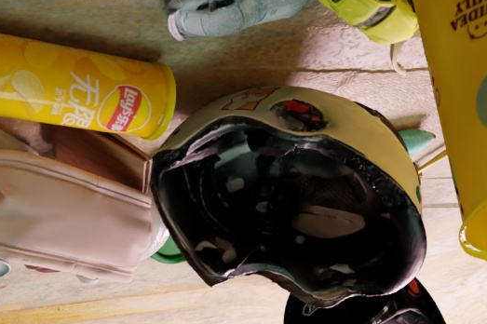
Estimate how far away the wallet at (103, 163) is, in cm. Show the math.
Endpoints: (46, 131), (147, 170)
Actual size: about 10.7 cm
Size in the image = sqrt((147 - 46)^2 + (170 - 131)^2) = 108 px
Focal length: about 850 px
Distance = focal length * actual size / size in the image = 850 * 10.7 / 108 = 84.2 cm
